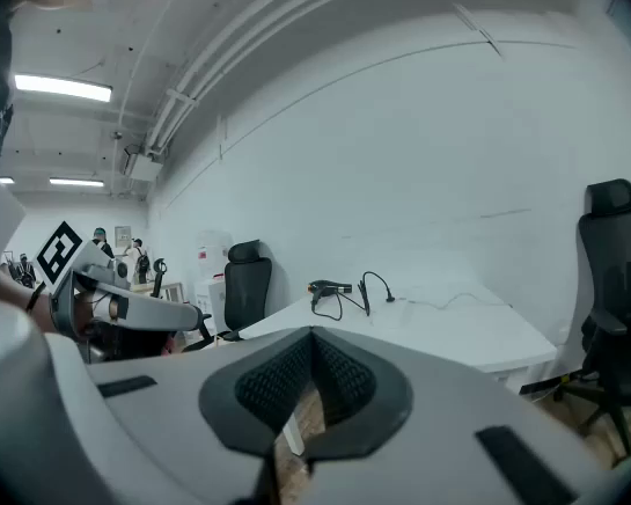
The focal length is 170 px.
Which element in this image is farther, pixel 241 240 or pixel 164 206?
pixel 164 206

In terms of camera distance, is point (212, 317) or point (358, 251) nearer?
point (358, 251)

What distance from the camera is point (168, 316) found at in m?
0.130

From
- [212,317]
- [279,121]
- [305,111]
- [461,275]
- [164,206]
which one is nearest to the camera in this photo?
[461,275]

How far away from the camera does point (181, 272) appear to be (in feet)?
7.852

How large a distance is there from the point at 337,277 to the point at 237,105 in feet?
6.589

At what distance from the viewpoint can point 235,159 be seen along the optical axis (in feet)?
4.838

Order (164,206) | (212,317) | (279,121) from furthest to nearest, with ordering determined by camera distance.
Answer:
(164,206), (212,317), (279,121)

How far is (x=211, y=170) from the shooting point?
5.630 feet

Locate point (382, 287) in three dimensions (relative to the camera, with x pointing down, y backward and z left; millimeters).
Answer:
(196, -915, -368)

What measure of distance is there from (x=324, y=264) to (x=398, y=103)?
1.078m

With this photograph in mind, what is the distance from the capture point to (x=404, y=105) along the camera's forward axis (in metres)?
0.740

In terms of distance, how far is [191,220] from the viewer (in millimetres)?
2038

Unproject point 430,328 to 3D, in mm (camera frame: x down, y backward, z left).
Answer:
(226, -437, -334)

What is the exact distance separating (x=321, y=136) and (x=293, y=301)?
1166 mm

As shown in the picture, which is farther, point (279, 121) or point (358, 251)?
point (279, 121)

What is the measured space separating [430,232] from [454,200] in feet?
0.655

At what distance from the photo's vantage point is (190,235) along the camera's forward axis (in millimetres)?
2081

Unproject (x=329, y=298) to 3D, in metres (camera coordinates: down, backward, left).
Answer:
(0.241, -0.900, -0.072)

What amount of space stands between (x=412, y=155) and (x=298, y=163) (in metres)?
0.737

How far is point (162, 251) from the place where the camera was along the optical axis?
2916 millimetres

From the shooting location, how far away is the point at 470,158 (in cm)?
62.3

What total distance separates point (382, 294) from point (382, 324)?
12.79 inches
